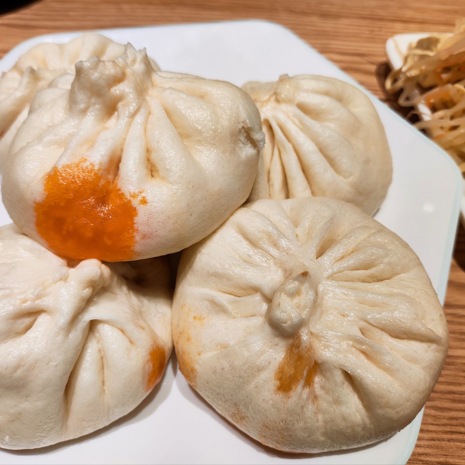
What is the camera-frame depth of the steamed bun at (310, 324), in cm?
14.7
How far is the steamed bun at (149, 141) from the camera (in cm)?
15.8
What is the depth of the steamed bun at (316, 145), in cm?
18.3
